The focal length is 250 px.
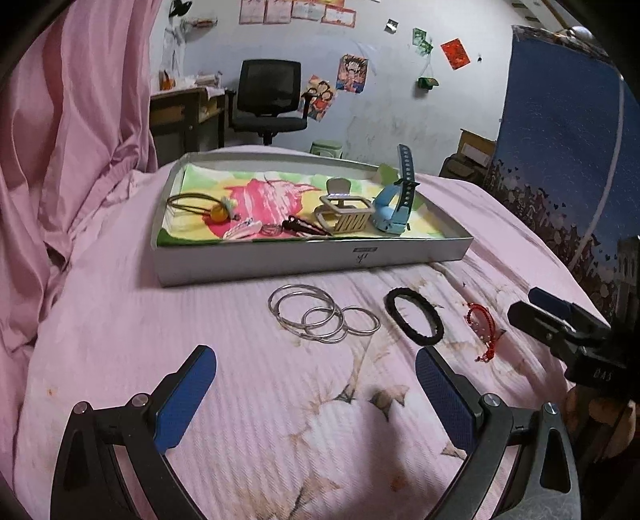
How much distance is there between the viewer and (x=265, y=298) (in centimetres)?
16.3

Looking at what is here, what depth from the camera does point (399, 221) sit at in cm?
26.6

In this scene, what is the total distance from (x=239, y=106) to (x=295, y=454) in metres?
1.928

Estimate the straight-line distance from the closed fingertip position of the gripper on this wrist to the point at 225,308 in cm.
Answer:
6.2

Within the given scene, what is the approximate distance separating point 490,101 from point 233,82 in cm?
274.8

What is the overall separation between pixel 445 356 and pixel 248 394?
0.136m

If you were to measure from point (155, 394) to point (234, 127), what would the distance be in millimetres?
1622

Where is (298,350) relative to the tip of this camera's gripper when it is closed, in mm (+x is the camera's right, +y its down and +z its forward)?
(-10, 5, 2)

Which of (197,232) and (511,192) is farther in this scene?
(511,192)

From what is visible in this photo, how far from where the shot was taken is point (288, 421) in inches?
3.79

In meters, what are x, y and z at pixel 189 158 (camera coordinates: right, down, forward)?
(-0.183, -0.173, 0.290)

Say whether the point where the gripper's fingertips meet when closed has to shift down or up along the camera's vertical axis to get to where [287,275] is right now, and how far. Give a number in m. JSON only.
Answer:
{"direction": "up", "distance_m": 0.037}

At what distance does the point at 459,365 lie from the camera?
0.151 meters

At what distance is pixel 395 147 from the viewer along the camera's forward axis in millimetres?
2076

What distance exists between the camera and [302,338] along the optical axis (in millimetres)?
140

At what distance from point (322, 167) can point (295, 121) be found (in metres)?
1.296

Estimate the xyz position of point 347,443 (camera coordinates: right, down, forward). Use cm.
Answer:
(1.4, 7.3, 9.1)

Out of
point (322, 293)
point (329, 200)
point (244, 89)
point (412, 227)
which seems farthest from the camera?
point (244, 89)

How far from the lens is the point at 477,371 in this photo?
14.9 cm

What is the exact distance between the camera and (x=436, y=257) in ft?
0.825

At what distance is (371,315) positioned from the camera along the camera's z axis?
0.169m

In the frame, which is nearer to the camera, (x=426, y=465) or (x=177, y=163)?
(x=426, y=465)

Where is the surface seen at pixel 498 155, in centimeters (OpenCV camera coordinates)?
(106.3, -72.3, 100.9)

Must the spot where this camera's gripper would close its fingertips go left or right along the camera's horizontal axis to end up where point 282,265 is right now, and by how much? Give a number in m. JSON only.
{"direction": "left", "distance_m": 0.024}

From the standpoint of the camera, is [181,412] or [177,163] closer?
[181,412]

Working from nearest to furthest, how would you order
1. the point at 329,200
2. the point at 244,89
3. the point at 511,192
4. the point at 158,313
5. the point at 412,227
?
the point at 158,313 < the point at 329,200 < the point at 412,227 < the point at 511,192 < the point at 244,89

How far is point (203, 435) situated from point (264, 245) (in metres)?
0.119
